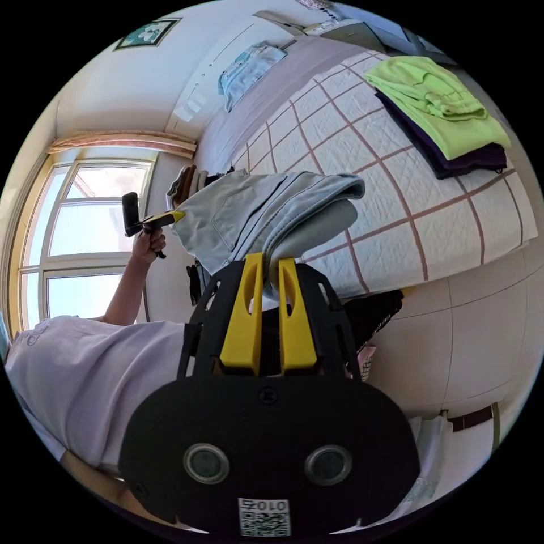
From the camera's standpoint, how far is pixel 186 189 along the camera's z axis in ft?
2.419
